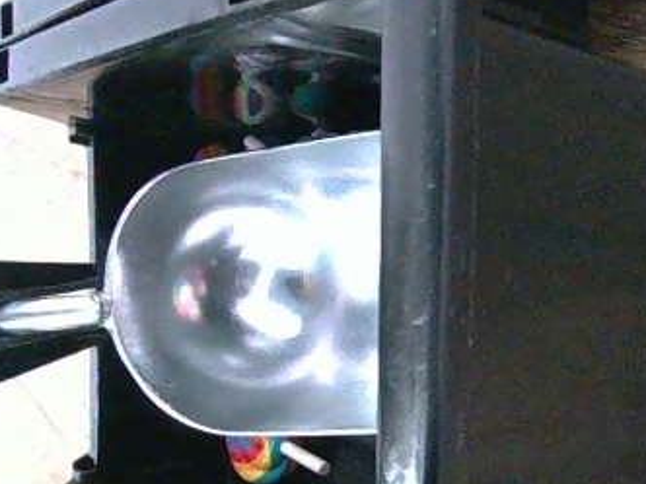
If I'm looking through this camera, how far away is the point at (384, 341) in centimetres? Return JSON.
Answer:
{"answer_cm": 8.6}
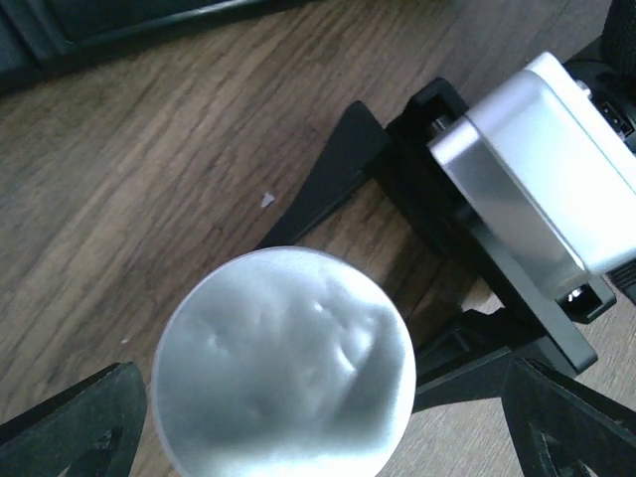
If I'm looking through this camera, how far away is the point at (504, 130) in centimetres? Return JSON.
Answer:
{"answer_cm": 7.8}
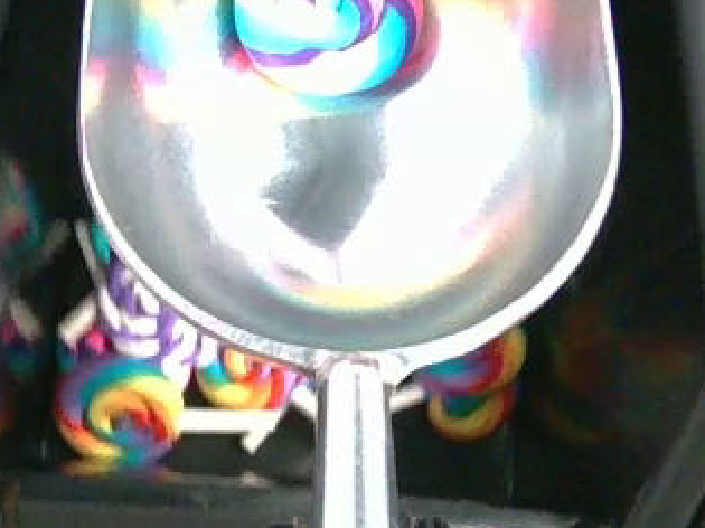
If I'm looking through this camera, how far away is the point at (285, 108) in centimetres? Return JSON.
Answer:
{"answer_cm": 10.9}
